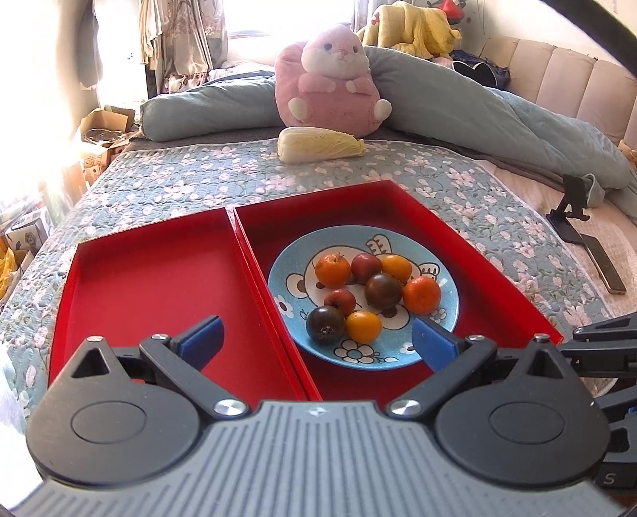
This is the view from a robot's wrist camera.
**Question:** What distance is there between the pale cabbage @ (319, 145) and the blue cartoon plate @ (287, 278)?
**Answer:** Roughly 395 mm

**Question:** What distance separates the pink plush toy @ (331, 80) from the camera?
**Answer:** Roughly 703 mm

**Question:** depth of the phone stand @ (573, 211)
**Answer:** Roughly 433 mm

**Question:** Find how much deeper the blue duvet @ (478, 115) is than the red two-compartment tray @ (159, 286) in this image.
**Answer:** Roughly 411 mm

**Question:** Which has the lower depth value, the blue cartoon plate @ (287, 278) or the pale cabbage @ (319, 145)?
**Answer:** The blue cartoon plate

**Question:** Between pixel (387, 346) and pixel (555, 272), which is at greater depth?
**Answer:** Pixel (555, 272)

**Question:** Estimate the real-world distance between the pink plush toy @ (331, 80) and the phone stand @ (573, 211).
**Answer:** Roughly 670 mm

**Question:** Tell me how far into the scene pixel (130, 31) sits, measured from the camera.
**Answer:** Roughly 1539 mm

